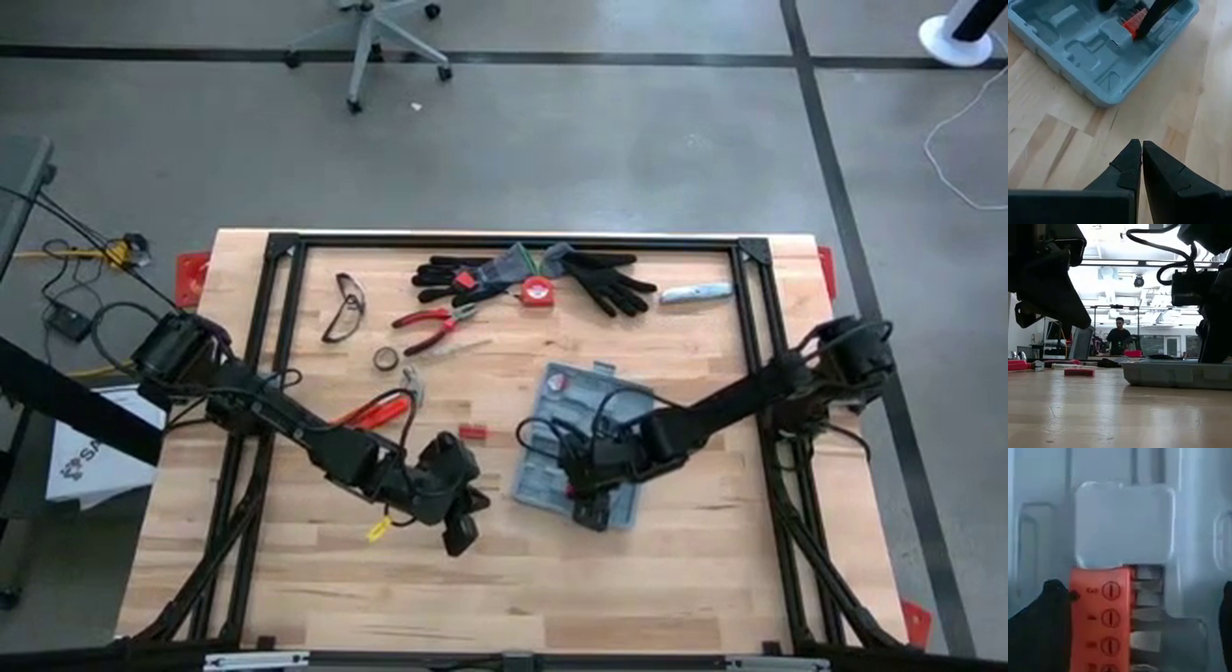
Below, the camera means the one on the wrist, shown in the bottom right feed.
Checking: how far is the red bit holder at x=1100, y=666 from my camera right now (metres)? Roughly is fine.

0.10 metres.

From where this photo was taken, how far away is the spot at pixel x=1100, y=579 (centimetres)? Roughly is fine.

10 centimetres.

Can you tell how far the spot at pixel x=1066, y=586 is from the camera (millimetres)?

109 millimetres.

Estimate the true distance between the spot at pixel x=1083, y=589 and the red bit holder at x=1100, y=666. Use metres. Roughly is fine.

0.02 metres.

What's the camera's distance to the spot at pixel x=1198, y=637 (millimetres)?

101 millimetres.

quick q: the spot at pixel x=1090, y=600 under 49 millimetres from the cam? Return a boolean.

False

